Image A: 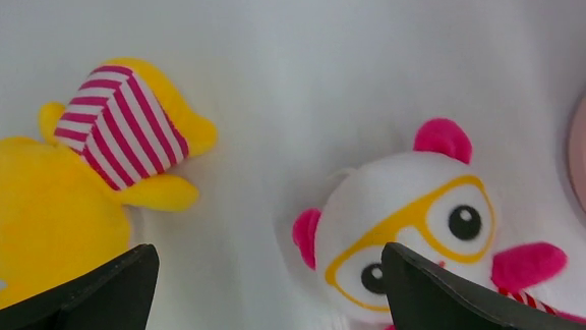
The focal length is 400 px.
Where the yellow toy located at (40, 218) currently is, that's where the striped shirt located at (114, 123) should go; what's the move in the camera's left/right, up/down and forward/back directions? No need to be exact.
4 centimetres left, 6 centimetres down and 1 centimetre back

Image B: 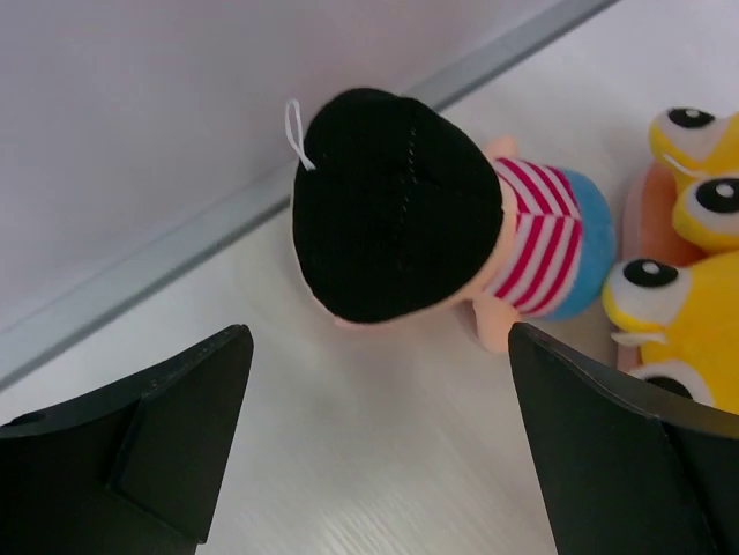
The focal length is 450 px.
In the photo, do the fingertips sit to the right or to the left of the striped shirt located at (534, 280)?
left

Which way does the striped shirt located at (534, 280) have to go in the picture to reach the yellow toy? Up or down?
up

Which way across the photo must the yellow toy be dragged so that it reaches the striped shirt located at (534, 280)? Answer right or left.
left

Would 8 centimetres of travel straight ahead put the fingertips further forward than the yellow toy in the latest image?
no

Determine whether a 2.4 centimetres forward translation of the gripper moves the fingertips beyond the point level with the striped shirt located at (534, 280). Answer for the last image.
no

